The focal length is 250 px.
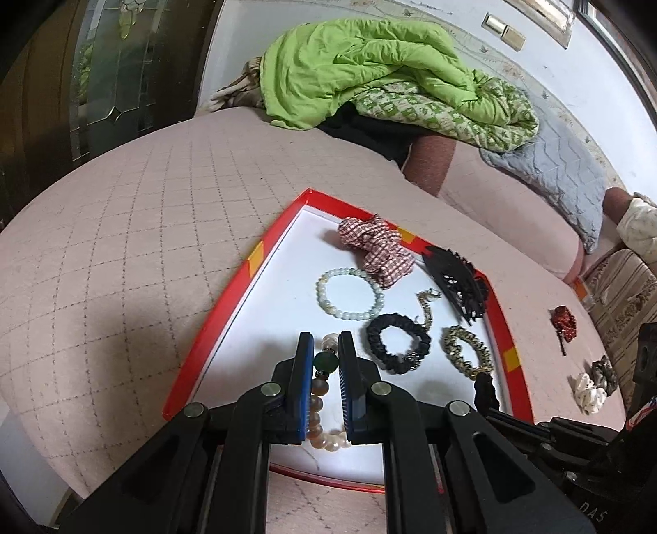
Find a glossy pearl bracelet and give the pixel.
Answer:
(325, 394)

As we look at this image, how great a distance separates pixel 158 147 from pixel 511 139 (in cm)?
83.0

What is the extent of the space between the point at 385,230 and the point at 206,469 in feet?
0.792

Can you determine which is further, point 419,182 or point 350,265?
point 419,182

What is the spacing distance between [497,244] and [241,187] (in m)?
0.569

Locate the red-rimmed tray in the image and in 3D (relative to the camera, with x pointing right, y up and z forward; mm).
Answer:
[214, 316], at (-62, -23, 128)

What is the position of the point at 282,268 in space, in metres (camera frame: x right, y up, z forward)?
(-0.036, 0.005, 0.206)

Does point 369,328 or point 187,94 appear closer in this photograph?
point 369,328

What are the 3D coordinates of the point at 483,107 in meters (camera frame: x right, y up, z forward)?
(0.417, 0.444, 0.464)

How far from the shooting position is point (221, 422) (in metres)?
0.063

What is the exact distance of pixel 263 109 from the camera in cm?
56.4

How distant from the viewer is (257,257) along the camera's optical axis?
0.587ft

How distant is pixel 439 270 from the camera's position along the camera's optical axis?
269mm

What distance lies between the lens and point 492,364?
0.206 metres

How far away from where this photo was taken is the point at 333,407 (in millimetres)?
136

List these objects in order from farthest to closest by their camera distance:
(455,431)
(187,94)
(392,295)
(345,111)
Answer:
1. (187,94)
2. (345,111)
3. (392,295)
4. (455,431)

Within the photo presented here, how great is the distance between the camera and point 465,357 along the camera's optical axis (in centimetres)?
20.2

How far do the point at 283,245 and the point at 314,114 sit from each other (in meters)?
0.452

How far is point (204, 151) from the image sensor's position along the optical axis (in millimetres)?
340
